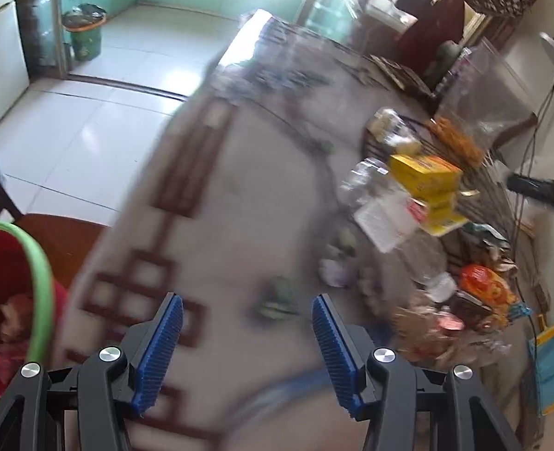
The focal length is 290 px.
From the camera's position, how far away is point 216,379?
19.3 centimetres

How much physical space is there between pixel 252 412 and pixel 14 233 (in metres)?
0.33

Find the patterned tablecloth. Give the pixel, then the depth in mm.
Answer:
[211,205], 263 mm

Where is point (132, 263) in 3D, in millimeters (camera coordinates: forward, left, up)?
(211, 119, -32)

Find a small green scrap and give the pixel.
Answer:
(278, 300)

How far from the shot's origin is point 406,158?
365mm

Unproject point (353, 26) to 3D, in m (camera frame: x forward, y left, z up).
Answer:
(0.961, -0.346, 0.836)

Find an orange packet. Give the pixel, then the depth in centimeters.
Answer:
[483, 288], 30.8 centimeters

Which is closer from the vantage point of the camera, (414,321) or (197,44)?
(414,321)

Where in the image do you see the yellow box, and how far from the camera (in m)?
(428,191), 0.340 m

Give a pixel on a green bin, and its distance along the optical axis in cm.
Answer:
(86,36), 115.4 cm

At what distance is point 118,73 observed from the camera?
132.7 cm

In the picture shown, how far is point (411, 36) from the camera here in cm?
83.5

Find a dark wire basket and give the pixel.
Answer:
(474, 205)

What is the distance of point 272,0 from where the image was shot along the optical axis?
6.267 feet

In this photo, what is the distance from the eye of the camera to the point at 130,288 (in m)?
0.20

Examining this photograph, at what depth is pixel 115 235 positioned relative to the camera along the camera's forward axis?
220 mm

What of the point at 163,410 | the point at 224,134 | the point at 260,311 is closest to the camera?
the point at 163,410

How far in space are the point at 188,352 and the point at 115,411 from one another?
0.16 meters

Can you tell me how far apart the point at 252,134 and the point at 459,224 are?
312mm

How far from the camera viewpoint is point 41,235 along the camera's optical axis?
0.46m

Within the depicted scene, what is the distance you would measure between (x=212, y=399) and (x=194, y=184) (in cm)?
19.6
